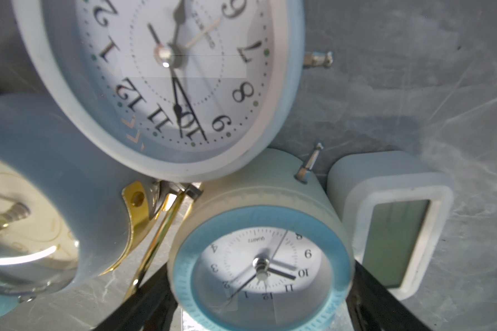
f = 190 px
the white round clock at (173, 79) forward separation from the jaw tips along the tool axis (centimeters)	0.7
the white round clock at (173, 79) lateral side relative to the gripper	left
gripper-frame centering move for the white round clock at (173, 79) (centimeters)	left 3.1, up 8.3
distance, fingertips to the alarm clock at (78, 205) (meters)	0.082
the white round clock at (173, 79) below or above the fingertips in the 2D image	above
